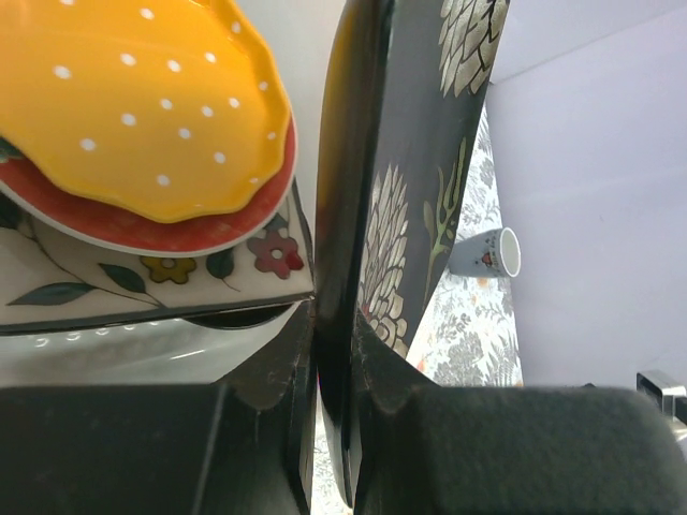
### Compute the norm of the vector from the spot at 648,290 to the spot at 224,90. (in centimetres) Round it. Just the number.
71

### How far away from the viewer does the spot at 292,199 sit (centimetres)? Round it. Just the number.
34

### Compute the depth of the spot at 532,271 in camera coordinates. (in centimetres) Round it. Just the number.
79

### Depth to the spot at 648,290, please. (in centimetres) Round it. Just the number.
67

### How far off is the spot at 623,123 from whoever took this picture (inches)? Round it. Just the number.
27

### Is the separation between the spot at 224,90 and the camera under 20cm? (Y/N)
N

